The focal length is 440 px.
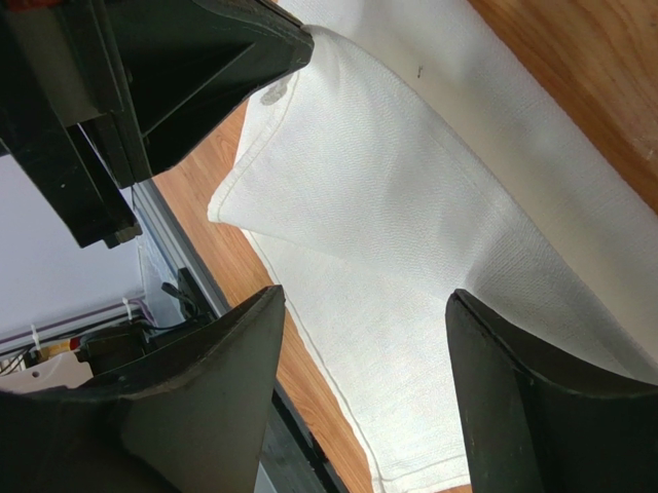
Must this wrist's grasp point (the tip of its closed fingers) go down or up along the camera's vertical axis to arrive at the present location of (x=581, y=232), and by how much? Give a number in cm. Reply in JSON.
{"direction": "up", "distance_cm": 2.1}

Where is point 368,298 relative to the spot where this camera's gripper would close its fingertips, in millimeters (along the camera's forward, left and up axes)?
(101, -11, -13)

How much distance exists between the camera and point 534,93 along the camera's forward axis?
0.141 metres

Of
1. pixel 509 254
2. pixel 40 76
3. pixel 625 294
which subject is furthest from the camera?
pixel 509 254

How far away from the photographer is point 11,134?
0.084 metres

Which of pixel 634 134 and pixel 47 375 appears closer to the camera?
pixel 634 134

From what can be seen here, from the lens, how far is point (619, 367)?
13.4cm

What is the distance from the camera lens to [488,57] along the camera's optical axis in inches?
5.96

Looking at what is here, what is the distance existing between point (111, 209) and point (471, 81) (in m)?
0.127

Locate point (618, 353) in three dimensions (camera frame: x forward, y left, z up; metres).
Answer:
(0.133, -0.092, -0.034)

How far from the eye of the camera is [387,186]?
0.209 meters

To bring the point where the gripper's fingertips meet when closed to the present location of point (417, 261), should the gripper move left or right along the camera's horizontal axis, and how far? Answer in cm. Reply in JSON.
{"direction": "right", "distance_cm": 3.0}

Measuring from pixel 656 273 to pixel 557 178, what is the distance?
0.042 metres

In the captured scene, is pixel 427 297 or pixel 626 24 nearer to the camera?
pixel 626 24

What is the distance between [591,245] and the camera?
0.453 ft

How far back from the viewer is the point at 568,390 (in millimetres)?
60

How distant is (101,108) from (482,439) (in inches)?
4.31

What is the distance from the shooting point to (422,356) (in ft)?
0.739

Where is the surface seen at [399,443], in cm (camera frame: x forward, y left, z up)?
(26.4, -4.3, -11.8)

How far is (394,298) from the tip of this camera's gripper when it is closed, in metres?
0.085

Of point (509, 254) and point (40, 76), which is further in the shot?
point (509, 254)

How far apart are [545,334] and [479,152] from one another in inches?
2.82

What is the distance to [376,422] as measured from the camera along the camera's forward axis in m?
0.279

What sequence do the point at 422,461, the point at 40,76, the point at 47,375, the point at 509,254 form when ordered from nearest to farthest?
the point at 40,76, the point at 509,254, the point at 422,461, the point at 47,375

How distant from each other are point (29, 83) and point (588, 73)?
0.455 feet

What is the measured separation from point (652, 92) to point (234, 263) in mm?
359

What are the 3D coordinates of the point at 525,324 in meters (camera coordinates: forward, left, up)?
(0.159, -0.074, -0.029)
